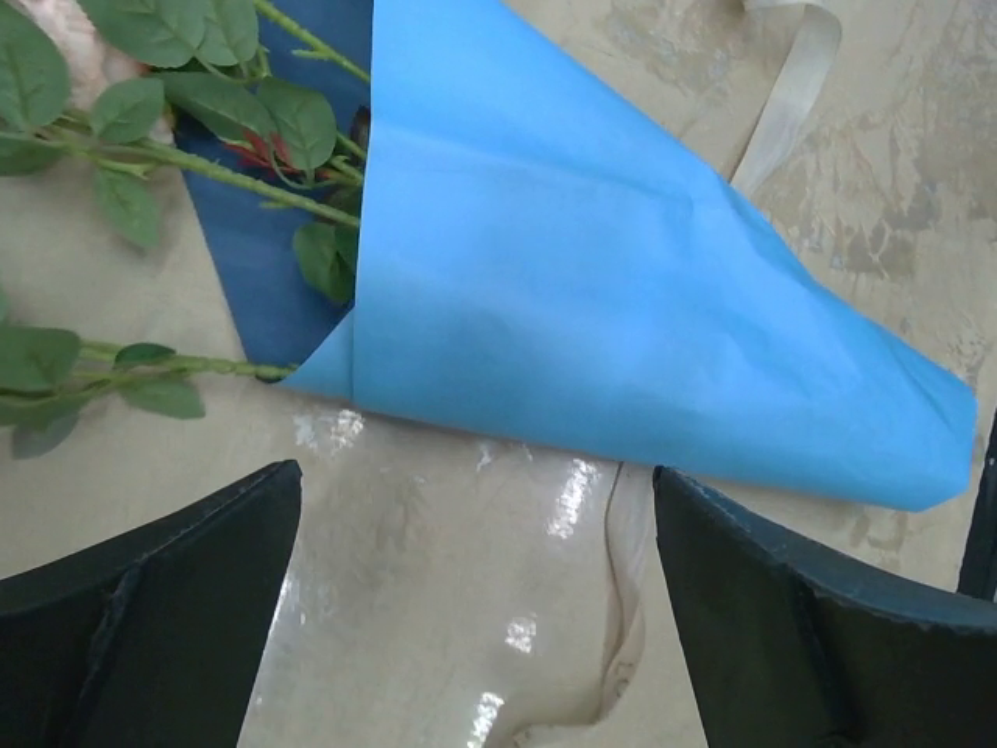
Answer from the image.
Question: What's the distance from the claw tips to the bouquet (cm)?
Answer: ~10 cm

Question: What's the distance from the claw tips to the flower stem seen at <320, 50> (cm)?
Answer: ~22 cm

